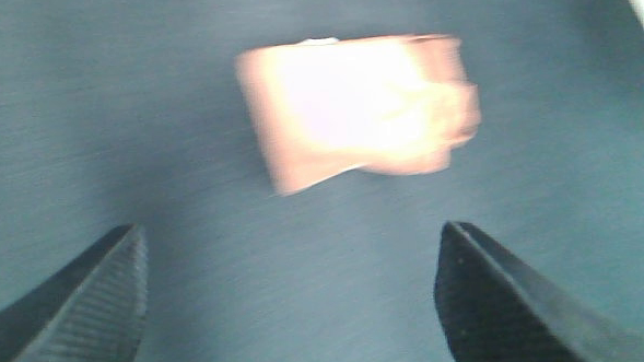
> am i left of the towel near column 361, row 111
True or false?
true
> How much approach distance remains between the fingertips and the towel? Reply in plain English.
Ignoring sideways offset, the towel is ahead of the fingertips along the tool axis by 326 mm.
